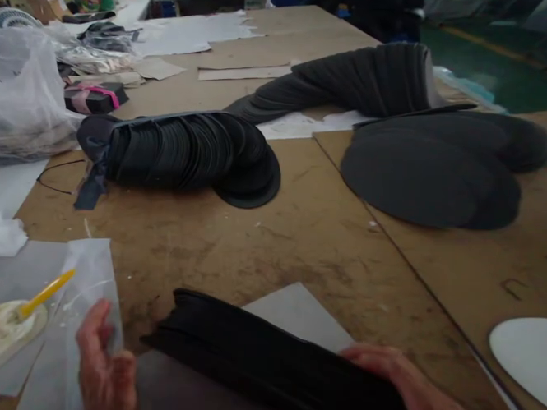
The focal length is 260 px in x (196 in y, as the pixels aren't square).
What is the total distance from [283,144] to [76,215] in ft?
1.773

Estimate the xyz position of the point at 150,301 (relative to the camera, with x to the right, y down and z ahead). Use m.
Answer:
(-0.196, 0.203, 0.403)

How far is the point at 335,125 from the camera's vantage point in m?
0.754

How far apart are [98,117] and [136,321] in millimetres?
551

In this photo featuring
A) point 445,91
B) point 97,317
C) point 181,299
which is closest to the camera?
point 97,317

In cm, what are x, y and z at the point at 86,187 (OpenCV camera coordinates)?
(-40.8, -4.6, 48.1)

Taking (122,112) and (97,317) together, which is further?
(122,112)

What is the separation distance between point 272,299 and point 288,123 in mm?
584

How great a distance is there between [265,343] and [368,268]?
0.892 ft

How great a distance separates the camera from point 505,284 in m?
0.534

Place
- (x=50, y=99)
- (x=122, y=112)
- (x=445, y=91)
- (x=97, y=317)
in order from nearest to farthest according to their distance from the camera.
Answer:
(x=97, y=317), (x=50, y=99), (x=122, y=112), (x=445, y=91)

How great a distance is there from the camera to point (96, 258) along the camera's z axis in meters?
0.406

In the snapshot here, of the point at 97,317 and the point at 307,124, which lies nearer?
the point at 97,317

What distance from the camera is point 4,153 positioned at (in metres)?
0.469

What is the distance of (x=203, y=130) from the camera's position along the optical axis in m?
0.483

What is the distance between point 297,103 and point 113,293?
772 mm

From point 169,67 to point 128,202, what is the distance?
0.854 m

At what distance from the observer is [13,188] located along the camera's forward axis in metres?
0.482

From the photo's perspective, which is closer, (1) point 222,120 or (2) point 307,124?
(1) point 222,120

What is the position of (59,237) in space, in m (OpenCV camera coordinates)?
(-0.409, 0.092, 0.422)

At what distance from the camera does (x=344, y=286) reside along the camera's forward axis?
1.588 ft

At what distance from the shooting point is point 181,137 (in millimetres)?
458

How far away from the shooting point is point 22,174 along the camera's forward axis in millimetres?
513
